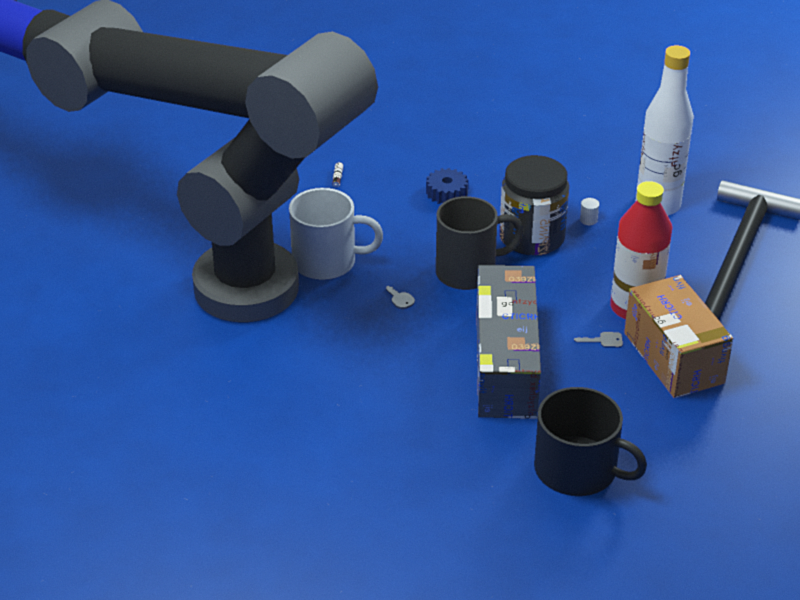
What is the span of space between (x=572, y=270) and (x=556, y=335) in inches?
5.02

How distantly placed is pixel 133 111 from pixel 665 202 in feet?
2.522

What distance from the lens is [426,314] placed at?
1.962 metres

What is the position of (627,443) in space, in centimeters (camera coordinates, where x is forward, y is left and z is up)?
(169.7, -24.0, -15.1)

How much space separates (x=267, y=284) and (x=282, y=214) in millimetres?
190

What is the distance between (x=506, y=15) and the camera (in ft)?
8.237

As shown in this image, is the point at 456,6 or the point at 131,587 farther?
the point at 456,6

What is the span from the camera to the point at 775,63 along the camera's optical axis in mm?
2404

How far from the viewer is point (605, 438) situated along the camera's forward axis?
1774 mm

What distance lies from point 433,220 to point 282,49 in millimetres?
480

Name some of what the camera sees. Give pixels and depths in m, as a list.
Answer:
- bottle (668, 131): 2.029 m

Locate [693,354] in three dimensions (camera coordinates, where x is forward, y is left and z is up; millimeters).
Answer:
(1813, -331, -61)

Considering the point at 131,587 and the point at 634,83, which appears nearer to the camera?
the point at 131,587

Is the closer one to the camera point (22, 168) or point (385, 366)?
point (385, 366)

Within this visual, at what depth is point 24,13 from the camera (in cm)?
195.8

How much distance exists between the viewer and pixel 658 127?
2.031m

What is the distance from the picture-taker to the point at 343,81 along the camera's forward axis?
1.703m

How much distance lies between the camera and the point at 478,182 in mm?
2171
